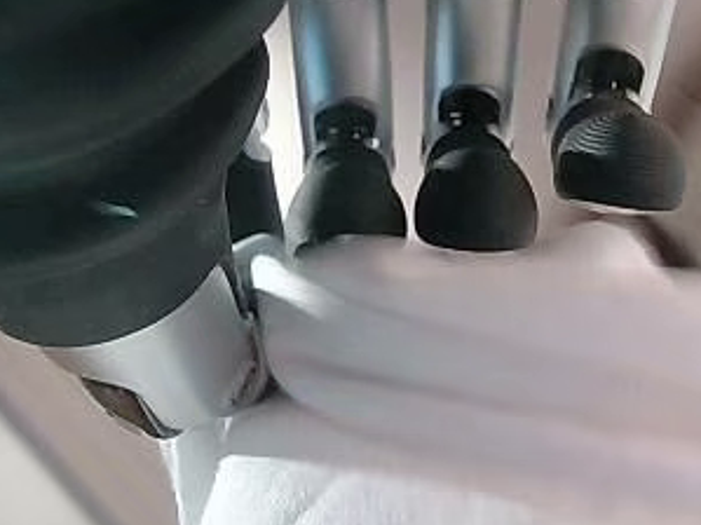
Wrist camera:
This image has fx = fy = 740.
the point at <38, 106> camera range (inches)	2.2
closer: the point at <484, 230> or the point at <312, 373>	point at <312, 373>
the point at <83, 298> camera depth (inches)	3.1
camera depth of the point at <434, 123> (inches)	6.0
the point at <312, 373> to the point at <83, 298> dist (inches)	1.4
Euclidean distance the point at <38, 106> to the point at <484, 230> (inches)	3.5
the point at <331, 73> distance to camera (inches)	5.2
depth to the point at <195, 411> (inches)	4.1
